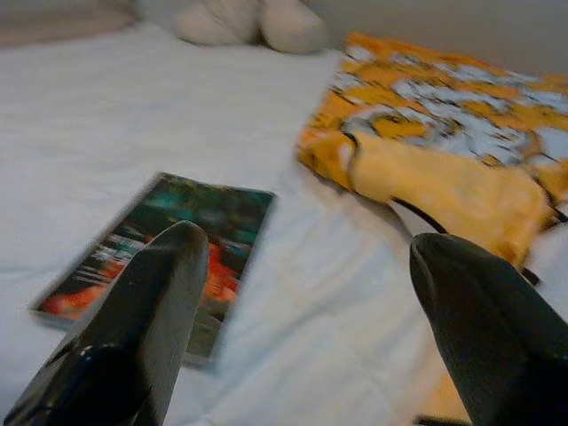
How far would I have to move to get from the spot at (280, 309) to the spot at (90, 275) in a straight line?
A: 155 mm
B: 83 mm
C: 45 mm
A

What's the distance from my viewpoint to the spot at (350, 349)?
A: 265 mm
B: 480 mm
A

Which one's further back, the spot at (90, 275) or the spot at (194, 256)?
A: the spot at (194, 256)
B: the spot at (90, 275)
B

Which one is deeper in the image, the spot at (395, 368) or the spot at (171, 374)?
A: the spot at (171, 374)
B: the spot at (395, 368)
B

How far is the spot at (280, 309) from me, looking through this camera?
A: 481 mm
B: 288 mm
B

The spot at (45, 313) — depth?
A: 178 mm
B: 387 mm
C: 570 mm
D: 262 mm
D

